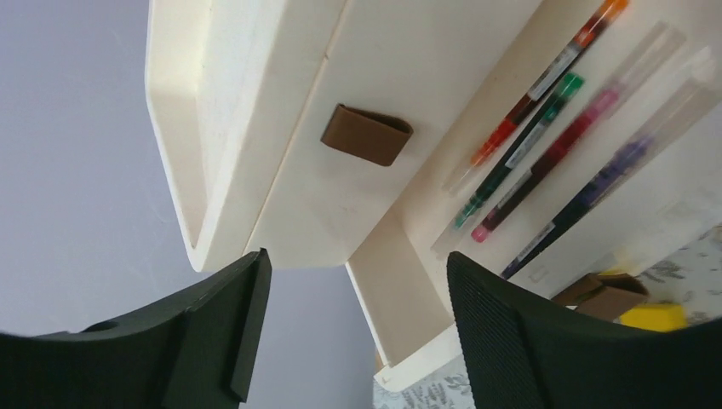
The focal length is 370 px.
[request] What's the straight-line gap from fingertip to the yellow block at (655,317)?
[reply] Something like 7.4 inches.
